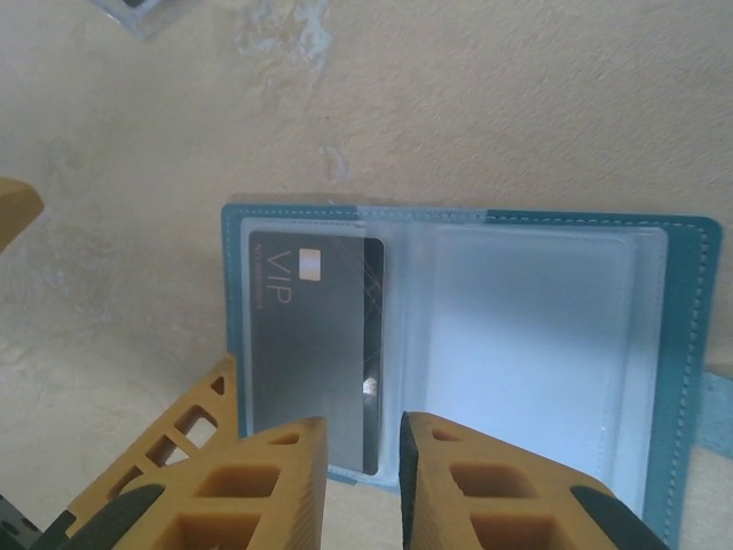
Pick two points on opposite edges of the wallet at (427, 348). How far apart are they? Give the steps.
Physical size ~ 15.9 cm
Edge pixels: (228, 324), (701, 383)
Size in the image = sqrt((701 - 228)**2 + (383 - 324)**2) = 477 px
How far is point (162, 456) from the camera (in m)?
0.128
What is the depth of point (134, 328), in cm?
21.5
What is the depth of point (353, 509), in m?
0.175
